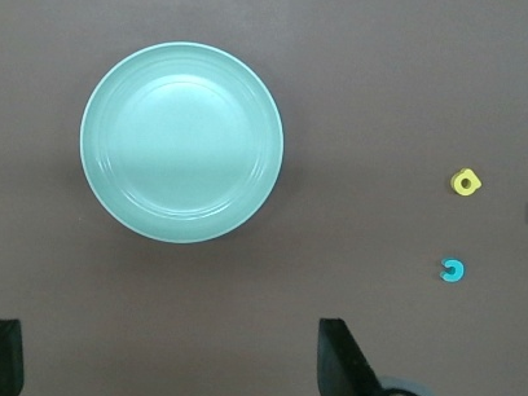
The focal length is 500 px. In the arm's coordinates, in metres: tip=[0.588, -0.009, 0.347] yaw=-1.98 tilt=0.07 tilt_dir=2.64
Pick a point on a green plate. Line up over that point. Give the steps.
Green plate: pixel (183, 127)
Going straight down, the gripper lands at: (195, 147)
Gap right in the picture ≈ -0.011 m
Gap up in the picture ≈ 0.021 m
Picture right, in the arm's axes = (cos(yaw), sin(yaw)) = (cos(-1.98), sin(-1.98)) = (-0.398, -0.917)
Picture up, in the arm's axes = (-sin(yaw), cos(yaw)) = (0.917, -0.398)
Move = gap right · picture right + gap up · picture up = -0.011 · (-0.398, -0.917) + 0.021 · (0.917, -0.398) = (0.024, 0.002) m
New position = tip + move = (0.588, -0.009) + (0.024, 0.002) = (0.612, -0.007) m
Length of the move = √(0.024² + 0.002²) = 0.024 m
Lined up before moving (within 0.02 m)? 0.024 ≥ 0.02, so no
